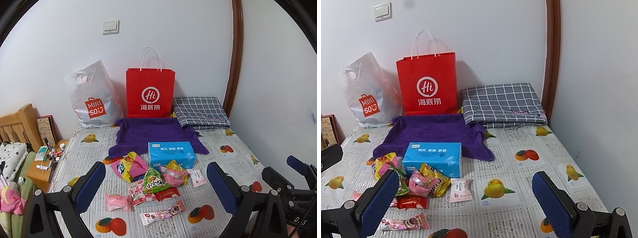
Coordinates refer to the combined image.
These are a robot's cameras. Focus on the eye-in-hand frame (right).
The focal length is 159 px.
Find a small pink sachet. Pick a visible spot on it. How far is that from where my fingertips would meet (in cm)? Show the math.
Where the fingertips would meet: pixel (466, 169), depth: about 12.9 cm
Small pink sachet: pixel (460, 188), depth: about 36.2 cm
Forward = object depth - fingertip depth = 36.2 - 12.9 = 23.3 cm
Right of the fingertips: about -1.3 cm
Down from the fingertips: about 11.5 cm
Total distance = sqrt(forward^2 + right^2 + down^2) = sqrt(23.3^2 + (-1.3)^2 + 11.5^2) = 26.0 cm
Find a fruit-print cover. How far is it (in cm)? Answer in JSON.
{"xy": [513, 207], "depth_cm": 32.3}
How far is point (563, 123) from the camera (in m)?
0.675
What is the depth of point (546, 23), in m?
0.592
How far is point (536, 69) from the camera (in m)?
0.715
